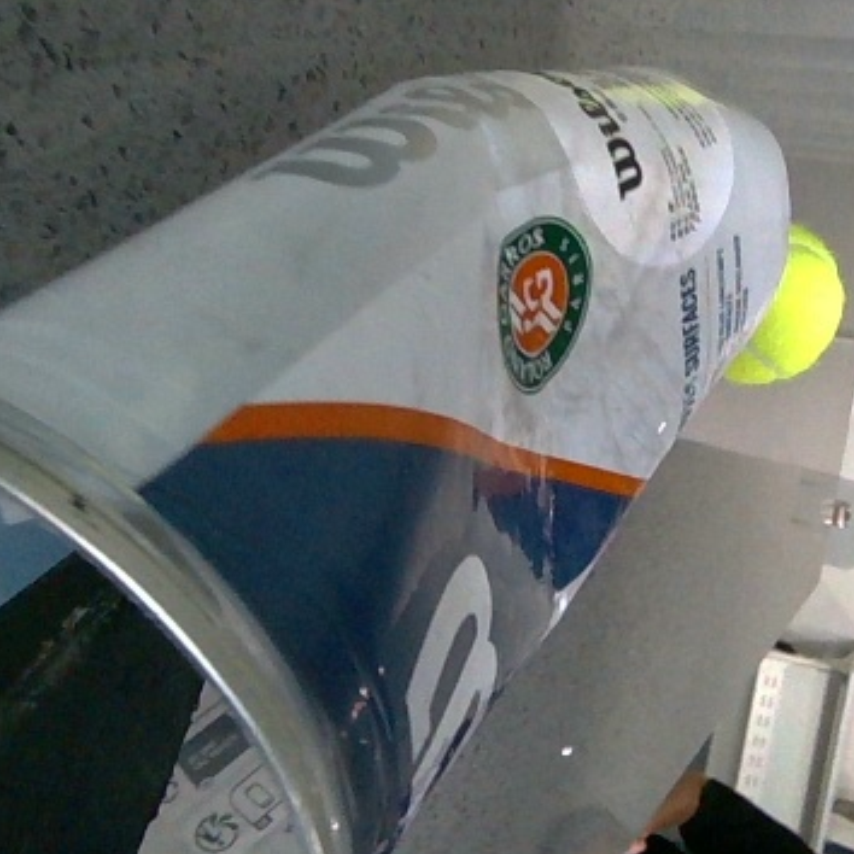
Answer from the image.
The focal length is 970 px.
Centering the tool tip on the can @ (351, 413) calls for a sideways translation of 27 millimeters left.
